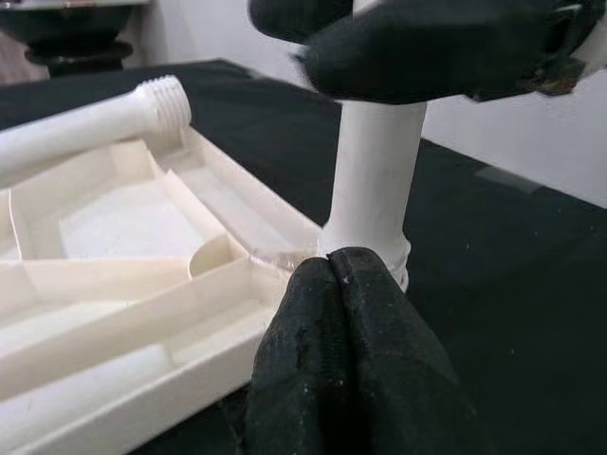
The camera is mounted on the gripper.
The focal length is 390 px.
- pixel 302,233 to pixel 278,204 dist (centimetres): 3
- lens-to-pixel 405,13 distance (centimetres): 9
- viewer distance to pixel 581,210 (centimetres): 35
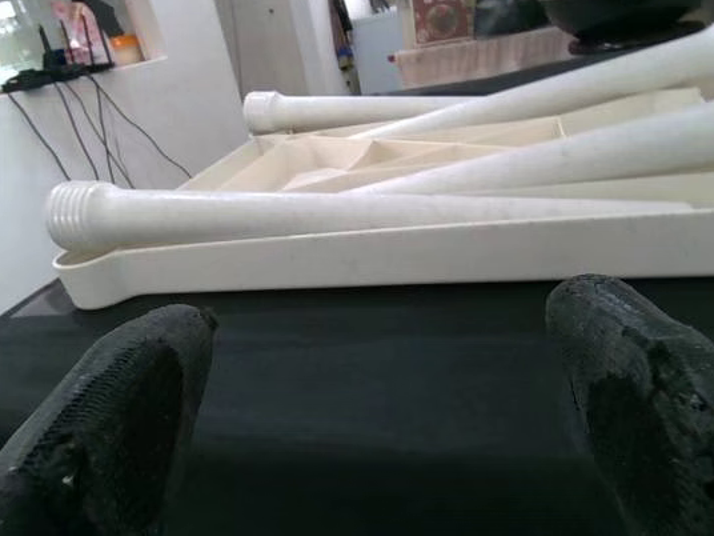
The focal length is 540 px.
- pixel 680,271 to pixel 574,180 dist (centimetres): 7
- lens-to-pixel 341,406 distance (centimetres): 22
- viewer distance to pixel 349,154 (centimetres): 51
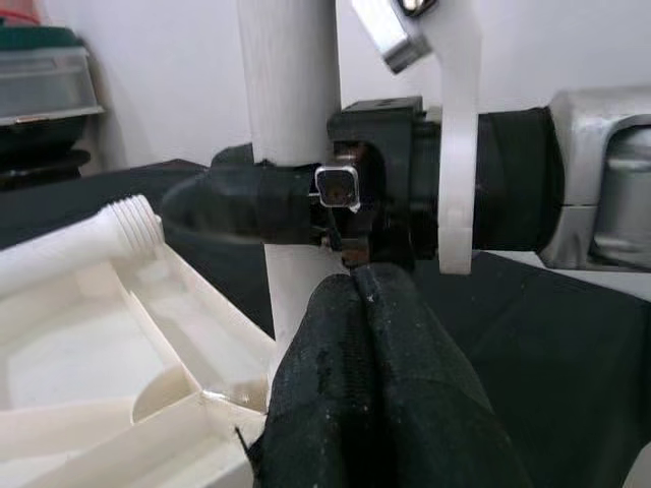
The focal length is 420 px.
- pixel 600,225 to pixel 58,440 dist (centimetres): 28
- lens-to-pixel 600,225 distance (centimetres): 12
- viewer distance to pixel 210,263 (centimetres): 45
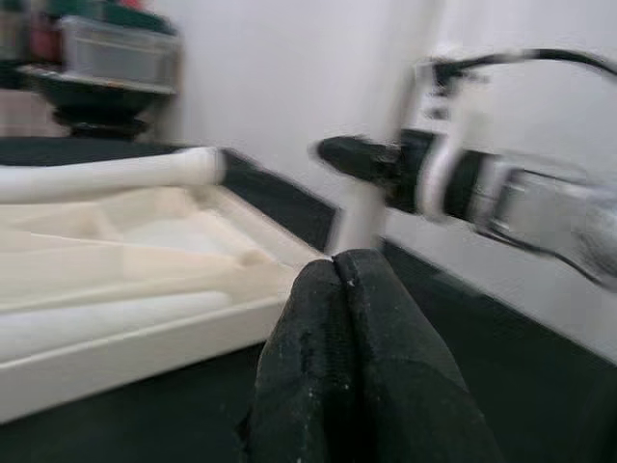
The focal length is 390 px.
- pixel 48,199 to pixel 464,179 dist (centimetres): 38
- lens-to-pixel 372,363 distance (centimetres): 6
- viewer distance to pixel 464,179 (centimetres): 27
